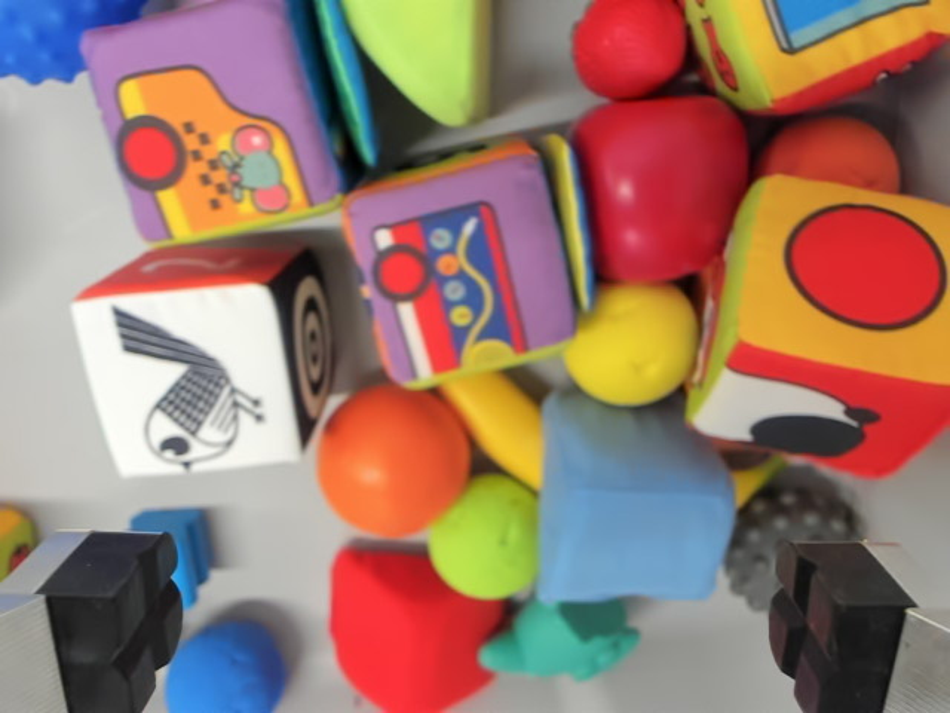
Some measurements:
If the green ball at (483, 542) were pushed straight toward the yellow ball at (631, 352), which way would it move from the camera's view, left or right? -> right
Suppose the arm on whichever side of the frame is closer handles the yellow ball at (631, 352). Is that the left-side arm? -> no
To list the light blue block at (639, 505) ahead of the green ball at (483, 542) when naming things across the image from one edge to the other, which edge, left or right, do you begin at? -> right
